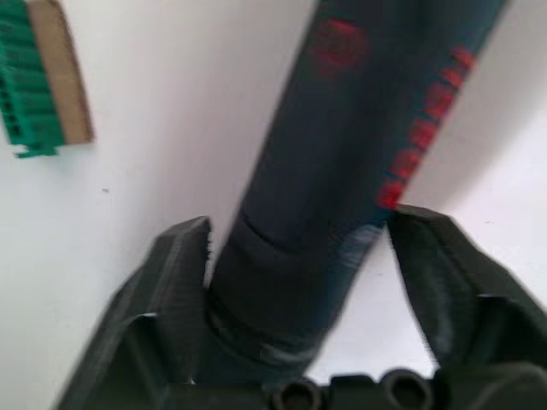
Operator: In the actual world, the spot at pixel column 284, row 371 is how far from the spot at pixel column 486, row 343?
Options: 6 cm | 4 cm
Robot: 6 cm
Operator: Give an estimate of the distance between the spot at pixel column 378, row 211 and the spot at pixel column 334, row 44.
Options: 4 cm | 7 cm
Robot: 4 cm
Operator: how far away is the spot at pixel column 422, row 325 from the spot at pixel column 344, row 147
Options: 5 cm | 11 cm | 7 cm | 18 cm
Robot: 5 cm
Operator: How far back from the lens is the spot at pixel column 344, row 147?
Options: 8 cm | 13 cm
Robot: 8 cm
